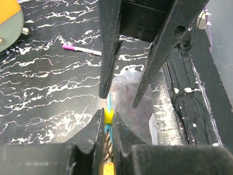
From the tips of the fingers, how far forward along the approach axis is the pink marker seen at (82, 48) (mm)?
353
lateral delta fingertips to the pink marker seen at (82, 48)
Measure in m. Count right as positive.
-0.089
